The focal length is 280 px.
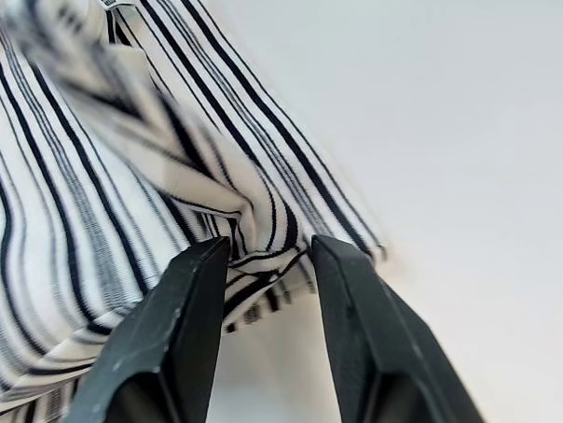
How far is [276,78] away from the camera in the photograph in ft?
0.506

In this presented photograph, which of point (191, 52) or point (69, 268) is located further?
point (191, 52)

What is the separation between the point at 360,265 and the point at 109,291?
87mm

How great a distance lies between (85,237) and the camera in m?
0.110

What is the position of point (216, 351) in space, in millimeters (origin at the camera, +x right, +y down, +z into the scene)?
(-18, 39, 77)

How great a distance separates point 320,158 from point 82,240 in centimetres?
10.6

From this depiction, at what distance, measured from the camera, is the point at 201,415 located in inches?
2.55

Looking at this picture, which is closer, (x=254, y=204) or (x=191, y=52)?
(x=254, y=204)

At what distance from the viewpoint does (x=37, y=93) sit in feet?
0.482

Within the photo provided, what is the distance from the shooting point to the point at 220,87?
155 millimetres

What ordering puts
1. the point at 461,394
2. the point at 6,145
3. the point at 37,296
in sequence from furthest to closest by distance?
the point at 6,145 → the point at 37,296 → the point at 461,394

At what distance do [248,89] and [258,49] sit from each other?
28mm

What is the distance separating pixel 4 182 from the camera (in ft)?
0.420

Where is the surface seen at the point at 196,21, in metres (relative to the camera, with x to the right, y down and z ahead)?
(-0.050, -0.112, 0.171)

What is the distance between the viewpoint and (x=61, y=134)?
0.136m

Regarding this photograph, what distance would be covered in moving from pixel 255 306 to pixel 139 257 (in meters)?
0.047

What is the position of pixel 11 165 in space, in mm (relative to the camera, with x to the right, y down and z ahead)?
(-129, -22, 132)

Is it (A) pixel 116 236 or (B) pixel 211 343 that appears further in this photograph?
(A) pixel 116 236

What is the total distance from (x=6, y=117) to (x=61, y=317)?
0.121m

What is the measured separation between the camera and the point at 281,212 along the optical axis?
0.110m

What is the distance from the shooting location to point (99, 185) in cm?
12.1

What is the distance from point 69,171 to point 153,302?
0.102 metres

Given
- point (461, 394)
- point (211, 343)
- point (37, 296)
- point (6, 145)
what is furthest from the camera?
point (6, 145)
